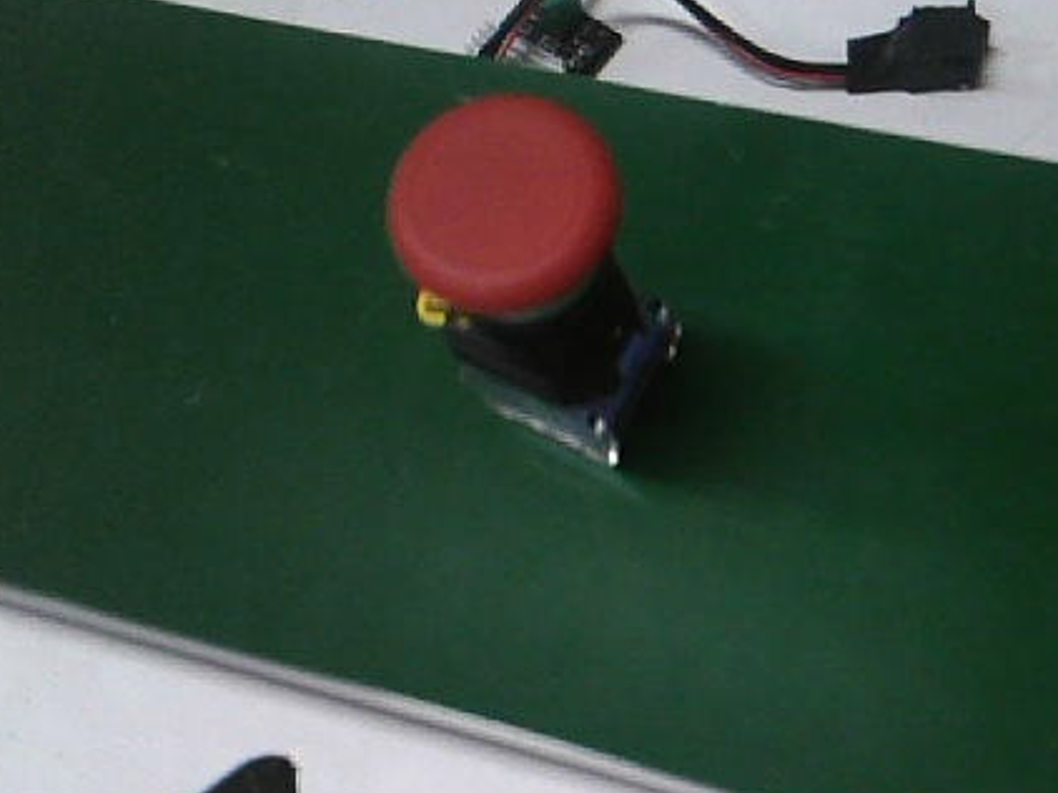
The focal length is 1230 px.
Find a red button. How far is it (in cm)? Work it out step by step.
Position in the image: (505, 189)
Edge pixels: (395, 241), (614, 168)
Size in the image = √((614 - 395)² + (241 - 168)²) = 231 px
Real size ≈ 3.5 cm
Distance from the camera = focal length · real size / size in the image = 1230 · 3.5 / 231 = 18.6 cm
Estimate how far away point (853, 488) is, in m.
0.255
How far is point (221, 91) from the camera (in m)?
0.305
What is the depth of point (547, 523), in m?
0.260
